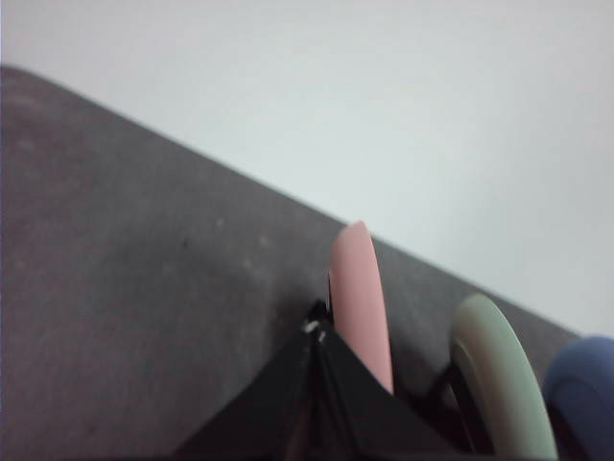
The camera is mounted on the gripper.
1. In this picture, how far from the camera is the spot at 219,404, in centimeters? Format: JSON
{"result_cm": 35.0}
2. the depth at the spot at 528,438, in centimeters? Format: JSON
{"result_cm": 30.0}
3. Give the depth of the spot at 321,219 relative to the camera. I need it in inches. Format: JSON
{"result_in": 29.8}
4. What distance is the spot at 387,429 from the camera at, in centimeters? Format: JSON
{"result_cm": 7.3}
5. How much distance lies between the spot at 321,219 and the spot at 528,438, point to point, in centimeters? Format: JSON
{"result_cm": 50.2}
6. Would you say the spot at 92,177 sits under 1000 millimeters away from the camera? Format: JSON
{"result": true}
